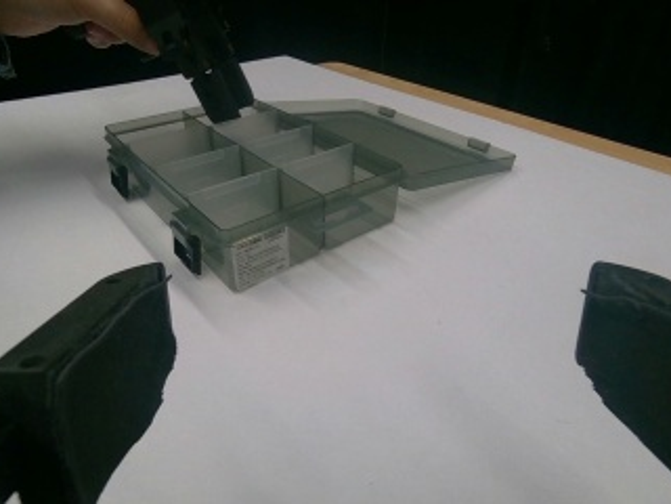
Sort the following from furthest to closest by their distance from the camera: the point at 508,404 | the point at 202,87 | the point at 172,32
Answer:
the point at 202,87
the point at 172,32
the point at 508,404

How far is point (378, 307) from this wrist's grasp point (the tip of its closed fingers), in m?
0.136

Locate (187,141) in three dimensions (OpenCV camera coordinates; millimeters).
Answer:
(-113, -85, 349)

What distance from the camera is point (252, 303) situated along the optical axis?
0.808 ft

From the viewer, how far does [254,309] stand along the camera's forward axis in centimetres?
24.2

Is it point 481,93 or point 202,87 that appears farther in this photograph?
point 481,93

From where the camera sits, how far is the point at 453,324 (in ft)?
0.775

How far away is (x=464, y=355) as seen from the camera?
219 millimetres

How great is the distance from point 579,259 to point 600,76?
53.90 inches

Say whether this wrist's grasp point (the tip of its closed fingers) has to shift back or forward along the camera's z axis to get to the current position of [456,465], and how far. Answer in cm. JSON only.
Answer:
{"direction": "forward", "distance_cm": 6.1}

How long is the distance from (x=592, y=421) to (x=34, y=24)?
422mm

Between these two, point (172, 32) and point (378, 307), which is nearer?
point (378, 307)

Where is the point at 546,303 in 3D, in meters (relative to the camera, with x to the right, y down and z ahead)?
(0.116, 0.028, 0.251)

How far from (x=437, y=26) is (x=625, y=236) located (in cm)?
140.0

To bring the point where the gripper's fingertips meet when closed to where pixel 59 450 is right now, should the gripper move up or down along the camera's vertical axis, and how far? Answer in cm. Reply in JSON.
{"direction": "down", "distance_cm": 1.9}

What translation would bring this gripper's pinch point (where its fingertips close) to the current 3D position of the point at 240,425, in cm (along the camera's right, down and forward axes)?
(-4.7, 6.4, 7.3)

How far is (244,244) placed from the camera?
237 mm

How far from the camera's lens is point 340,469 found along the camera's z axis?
17.2 cm

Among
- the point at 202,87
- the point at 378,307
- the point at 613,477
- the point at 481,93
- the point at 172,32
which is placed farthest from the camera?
the point at 481,93

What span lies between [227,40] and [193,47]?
0.188 ft

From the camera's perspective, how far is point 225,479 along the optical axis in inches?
6.59

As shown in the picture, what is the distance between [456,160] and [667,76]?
1.318 m

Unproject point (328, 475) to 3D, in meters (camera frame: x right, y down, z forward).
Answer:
(-0.003, 0.083, 0.170)

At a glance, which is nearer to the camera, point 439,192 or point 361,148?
point 361,148

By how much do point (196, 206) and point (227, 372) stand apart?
0.091 meters

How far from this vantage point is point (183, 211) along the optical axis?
0.258 meters

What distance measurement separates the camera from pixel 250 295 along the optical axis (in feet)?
0.826
